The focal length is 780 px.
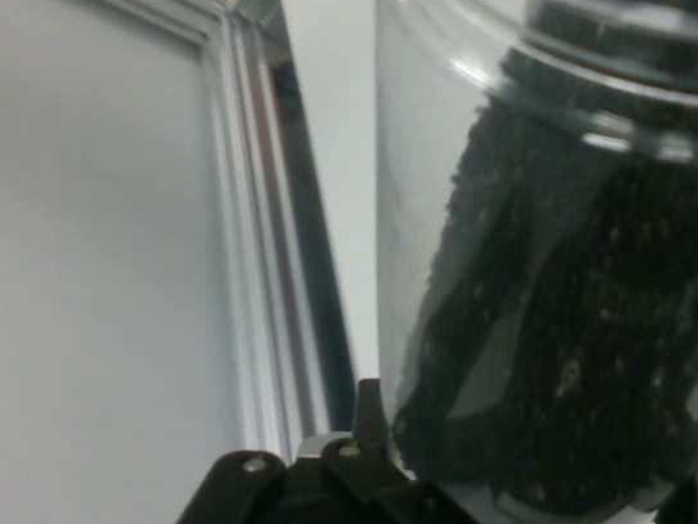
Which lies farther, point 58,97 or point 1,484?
point 58,97

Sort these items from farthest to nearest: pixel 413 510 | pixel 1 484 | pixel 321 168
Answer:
pixel 321 168 → pixel 1 484 → pixel 413 510

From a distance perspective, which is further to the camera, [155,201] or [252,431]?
[155,201]

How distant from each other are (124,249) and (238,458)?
1.982 ft

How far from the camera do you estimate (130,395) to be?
24.53 inches

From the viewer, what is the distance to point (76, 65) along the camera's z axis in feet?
2.652

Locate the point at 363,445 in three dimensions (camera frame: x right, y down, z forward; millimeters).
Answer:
(2, 32, 135)

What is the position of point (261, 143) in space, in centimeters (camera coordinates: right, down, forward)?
(-9.4, -12.7, 84.5)

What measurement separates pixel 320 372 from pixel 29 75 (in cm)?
39.5

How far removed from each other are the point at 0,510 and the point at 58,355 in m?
0.127

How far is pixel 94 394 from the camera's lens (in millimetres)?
604

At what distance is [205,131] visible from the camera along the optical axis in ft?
2.910

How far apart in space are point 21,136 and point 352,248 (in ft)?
1.111

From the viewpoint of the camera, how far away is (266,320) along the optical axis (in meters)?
0.706

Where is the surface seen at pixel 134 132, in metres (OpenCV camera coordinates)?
(-0.218, -0.132, 0.807)

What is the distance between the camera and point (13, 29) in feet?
2.549

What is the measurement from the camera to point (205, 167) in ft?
2.782

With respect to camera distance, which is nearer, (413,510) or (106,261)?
(413,510)

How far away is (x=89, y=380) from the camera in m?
0.607

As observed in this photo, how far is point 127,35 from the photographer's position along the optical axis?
0.892m

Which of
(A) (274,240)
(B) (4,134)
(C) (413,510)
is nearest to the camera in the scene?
(C) (413,510)

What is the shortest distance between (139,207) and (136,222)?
21 millimetres

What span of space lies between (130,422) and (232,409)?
0.095m
